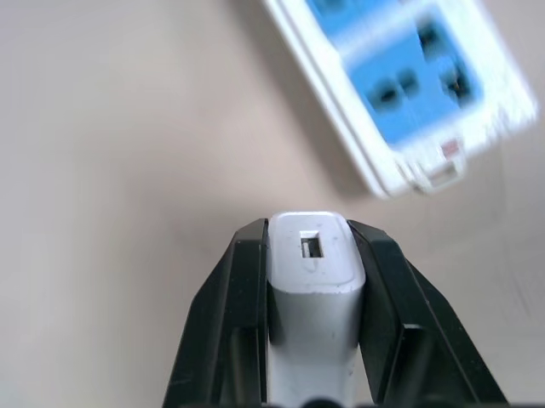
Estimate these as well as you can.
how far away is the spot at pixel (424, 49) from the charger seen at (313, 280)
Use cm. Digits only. 9.1
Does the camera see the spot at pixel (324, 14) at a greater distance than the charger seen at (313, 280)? Yes
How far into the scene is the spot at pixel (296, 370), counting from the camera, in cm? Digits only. 8.1
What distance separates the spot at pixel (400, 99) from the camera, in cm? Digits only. 11.7
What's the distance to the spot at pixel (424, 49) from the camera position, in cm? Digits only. 11.2
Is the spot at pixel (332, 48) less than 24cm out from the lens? Yes
